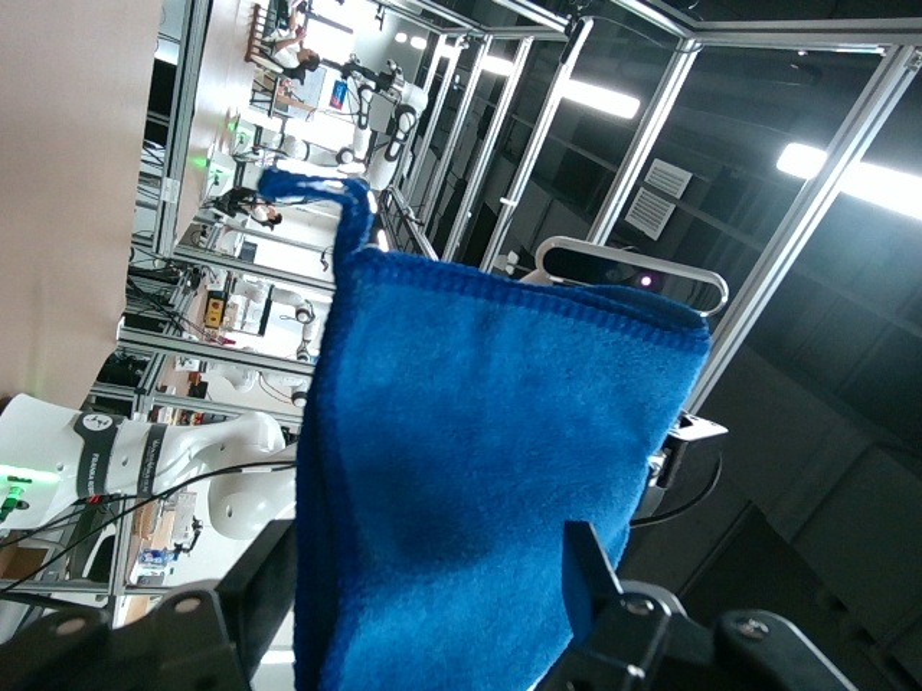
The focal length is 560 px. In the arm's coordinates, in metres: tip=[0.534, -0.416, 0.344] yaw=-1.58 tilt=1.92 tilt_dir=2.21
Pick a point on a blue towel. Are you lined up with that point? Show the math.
Blue towel: at (484, 411)
Going straight down, the gripper lands: left of the image
Offset right in the image ≈ 0.036 m
Offset up in the image ≈ -0.035 m
Image right, in the arm's axes = (cos(yaw), sin(yaw)) = (cos(-1.58), sin(-1.58)) = (-0.009, -1.000)
Image up, in the arm's axes = (-sin(yaw), cos(yaw)) = (1.000, -0.009)
Move = offset right × image right + offset up × image up = 0.036 × (-0.009, -1.000) + (-0.035) × (1.000, -0.009) = (-0.035, -0.036) m
Target = tip + move = (0.534, -0.416) + (-0.035, -0.036) = (0.499, -0.452) m
Length of the move = √((-0.035)² + (-0.036)²) = 0.050 m
Lined up (within 0.02 m)? 0.050 ≥ 0.02, so no
